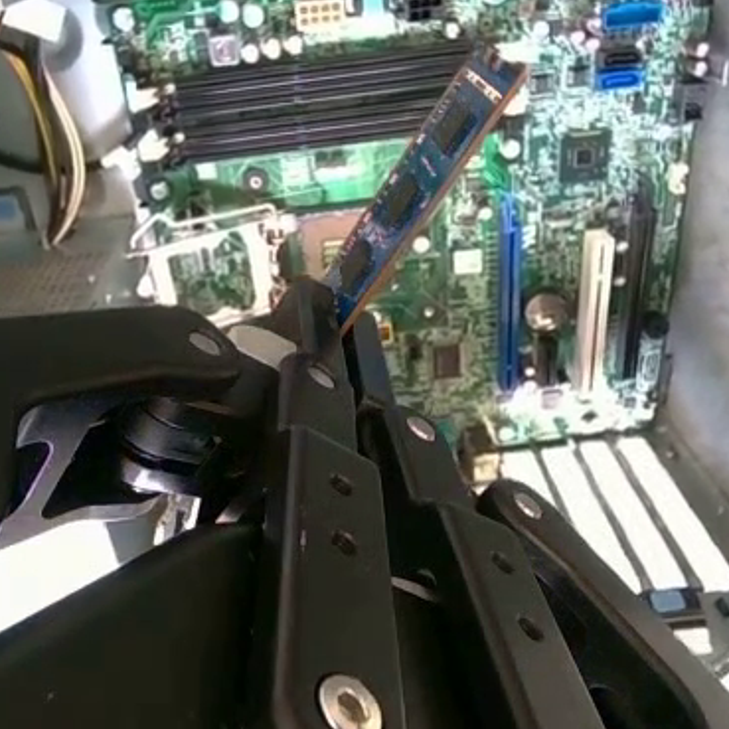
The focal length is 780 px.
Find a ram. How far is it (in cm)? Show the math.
Location: (423, 178)
Endpoints: (338, 298), (503, 59)
Size in pixels = √((503 − 338)² + (298 − 59)²) = 290 px
Actual size ≈ 5.3 cm
Depth = focal length × actual size / size in pixels = 780 × 5.3 / 290 = 14.3 cm
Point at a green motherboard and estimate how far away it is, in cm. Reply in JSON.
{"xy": [453, 297], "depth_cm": 38.1}
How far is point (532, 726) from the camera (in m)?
0.068
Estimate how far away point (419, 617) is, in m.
0.086
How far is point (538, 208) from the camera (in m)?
0.359
